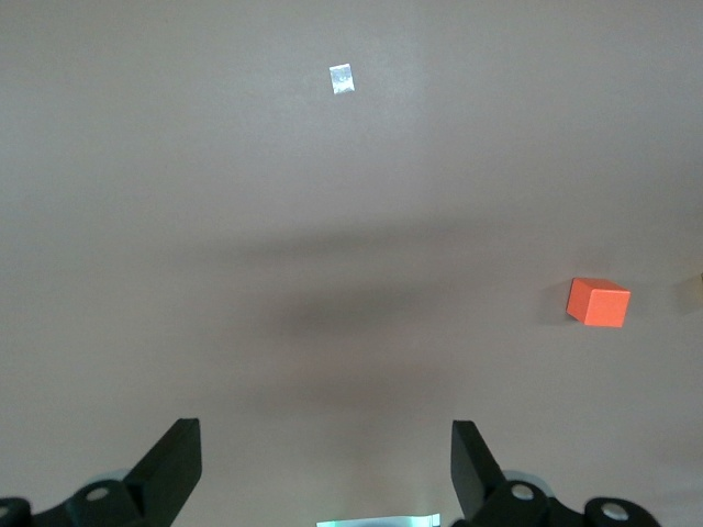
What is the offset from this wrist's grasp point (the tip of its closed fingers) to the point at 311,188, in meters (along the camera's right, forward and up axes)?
(-0.043, 0.358, 0.160)

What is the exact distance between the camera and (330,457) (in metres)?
0.624

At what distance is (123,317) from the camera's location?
1.837 feet

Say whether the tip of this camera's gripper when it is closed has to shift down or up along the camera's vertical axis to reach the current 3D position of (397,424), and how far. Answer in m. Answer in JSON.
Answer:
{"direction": "down", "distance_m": 0.163}

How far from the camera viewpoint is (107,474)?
0.622 metres

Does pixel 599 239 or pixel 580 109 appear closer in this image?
pixel 580 109

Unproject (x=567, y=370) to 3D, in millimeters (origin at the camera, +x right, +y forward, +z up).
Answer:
(300, 597, -144)

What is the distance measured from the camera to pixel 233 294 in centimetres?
55.5

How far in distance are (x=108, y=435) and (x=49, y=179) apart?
0.361 m

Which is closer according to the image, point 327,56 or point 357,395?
point 327,56

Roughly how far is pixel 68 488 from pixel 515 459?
66.8 cm

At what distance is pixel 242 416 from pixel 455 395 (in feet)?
0.998

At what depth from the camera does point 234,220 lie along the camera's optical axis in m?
0.530

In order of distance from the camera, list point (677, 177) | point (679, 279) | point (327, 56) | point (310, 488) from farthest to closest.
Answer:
point (310, 488)
point (679, 279)
point (677, 177)
point (327, 56)

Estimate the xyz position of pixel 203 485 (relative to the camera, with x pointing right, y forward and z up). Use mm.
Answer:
(-226, 632, -326)

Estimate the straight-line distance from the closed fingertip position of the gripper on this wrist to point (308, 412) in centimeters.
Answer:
46.5

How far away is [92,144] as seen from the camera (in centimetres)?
50.1

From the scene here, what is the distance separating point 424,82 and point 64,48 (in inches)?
16.09

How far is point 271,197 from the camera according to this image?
1.718ft

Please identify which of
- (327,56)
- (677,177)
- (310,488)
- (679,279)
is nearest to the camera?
(327,56)

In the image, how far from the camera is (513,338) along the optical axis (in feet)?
1.910

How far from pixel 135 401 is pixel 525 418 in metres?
0.557

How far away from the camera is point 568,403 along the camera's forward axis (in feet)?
2.006

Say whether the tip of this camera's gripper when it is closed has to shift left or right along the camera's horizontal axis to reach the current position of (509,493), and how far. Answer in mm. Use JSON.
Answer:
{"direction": "right", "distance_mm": 48}

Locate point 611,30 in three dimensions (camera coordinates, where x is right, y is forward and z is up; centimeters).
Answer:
(29.4, 48.3, 27.3)

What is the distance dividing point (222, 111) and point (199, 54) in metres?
0.065

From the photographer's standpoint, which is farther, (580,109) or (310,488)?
(310,488)
